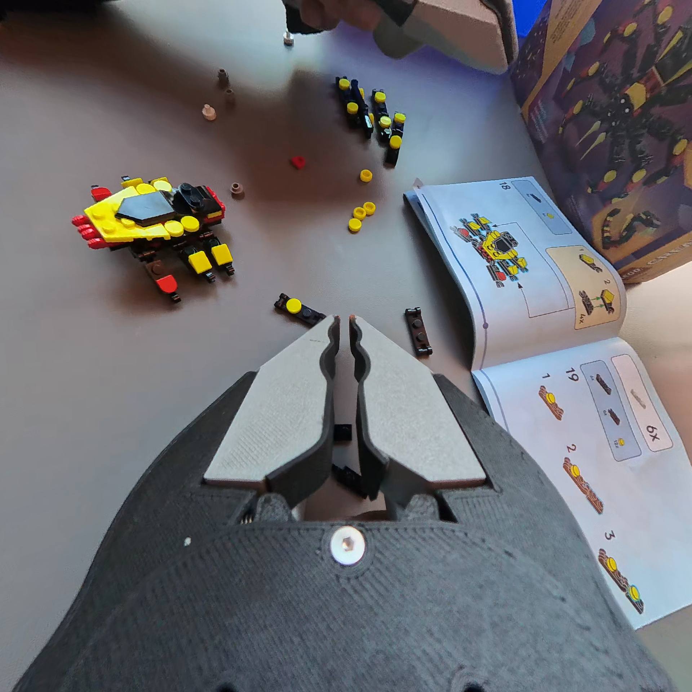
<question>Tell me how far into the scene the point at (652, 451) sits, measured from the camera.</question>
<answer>Approx. 161 mm.</answer>
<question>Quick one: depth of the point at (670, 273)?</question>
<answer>Approx. 203 mm.</answer>
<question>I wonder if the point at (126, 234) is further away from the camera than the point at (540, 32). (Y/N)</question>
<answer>N.</answer>
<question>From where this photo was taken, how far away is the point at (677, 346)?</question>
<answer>Approx. 187 mm.</answer>
